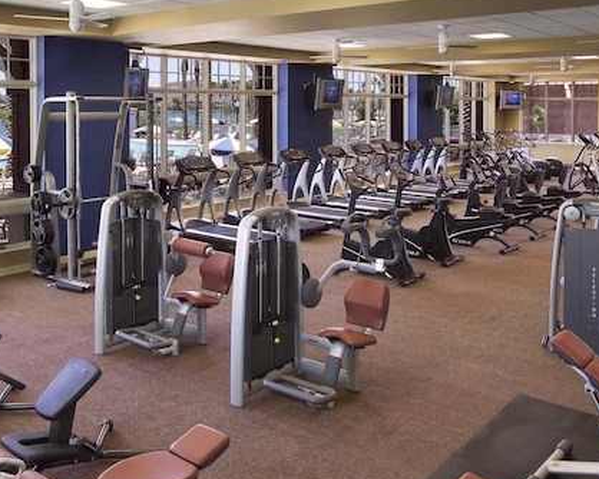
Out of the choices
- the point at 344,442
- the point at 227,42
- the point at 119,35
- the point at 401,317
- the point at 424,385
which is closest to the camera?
the point at 344,442

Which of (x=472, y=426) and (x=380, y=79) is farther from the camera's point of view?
(x=380, y=79)

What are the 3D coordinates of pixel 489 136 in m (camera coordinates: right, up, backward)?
(4.11, 2.21, -16.29)

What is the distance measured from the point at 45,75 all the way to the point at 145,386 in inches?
175

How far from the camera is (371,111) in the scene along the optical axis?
1475 cm

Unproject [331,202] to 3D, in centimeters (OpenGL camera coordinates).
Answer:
(48, 53, -1111)

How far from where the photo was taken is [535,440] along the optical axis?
3.61 metres

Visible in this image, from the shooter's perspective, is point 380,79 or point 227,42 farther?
point 380,79

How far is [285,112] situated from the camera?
11.6m

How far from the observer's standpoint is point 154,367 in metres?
4.72

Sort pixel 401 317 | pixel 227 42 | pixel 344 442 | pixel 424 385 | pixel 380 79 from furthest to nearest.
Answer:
pixel 380 79
pixel 227 42
pixel 401 317
pixel 424 385
pixel 344 442

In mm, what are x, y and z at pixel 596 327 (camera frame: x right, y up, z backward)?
(1923, -569, -4767)

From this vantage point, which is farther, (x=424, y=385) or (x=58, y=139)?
(x=58, y=139)

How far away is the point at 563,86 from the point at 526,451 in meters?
18.2

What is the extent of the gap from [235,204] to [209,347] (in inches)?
183

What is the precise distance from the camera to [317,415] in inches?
157

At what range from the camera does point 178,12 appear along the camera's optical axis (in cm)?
709

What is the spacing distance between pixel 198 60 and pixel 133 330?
6.07 metres

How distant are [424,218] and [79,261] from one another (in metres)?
5.29

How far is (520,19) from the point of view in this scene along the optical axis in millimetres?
7931

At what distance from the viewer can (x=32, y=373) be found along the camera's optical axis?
4.65 meters

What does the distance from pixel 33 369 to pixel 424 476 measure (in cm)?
268

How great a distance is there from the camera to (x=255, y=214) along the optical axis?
13.4 feet
